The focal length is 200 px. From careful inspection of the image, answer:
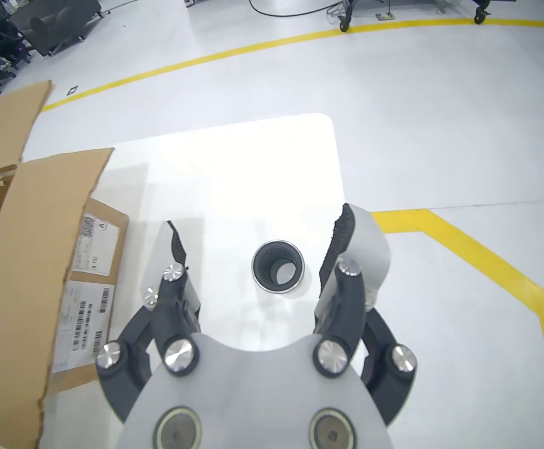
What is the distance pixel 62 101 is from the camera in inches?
74.48

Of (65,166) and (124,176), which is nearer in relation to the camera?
(65,166)

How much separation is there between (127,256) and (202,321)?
0.534 ft

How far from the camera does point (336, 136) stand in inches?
40.77

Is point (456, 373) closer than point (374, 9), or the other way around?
point (456, 373)

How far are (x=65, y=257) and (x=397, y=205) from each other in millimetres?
1000

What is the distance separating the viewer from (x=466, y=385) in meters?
0.569

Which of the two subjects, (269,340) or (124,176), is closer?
(269,340)

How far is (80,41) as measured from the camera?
249.2 centimetres

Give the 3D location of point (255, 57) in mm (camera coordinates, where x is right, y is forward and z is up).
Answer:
(-66, 1436, 1167)

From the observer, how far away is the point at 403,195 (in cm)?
84.9

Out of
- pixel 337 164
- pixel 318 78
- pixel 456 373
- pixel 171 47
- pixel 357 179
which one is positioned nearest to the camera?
pixel 337 164

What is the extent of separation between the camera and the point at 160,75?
1.621m

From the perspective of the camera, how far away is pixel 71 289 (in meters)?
0.227

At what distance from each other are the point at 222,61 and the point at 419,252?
5.879 feet

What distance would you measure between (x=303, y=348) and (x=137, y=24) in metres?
3.464

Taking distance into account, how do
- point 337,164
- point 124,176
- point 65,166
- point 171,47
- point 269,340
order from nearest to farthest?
1. point 65,166
2. point 269,340
3. point 337,164
4. point 124,176
5. point 171,47

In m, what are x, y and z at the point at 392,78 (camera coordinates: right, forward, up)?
(0.748, 1.110, 0.804)

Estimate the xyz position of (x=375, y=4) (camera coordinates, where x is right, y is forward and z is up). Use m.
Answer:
(0.854, 1.385, 1.631)

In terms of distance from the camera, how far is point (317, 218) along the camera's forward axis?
0.272 meters

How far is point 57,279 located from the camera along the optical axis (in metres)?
0.125

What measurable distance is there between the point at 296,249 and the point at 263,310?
0.338 ft

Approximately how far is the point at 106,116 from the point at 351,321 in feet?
7.157
